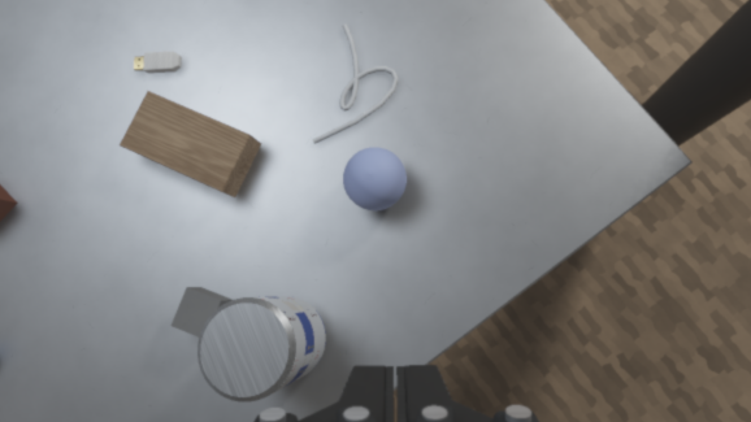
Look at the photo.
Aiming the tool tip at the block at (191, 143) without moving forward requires 186 mm left and 32 mm up.
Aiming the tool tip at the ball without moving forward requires 15 mm left and 6 mm up.
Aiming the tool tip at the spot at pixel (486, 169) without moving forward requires 87 mm right and 8 mm up.
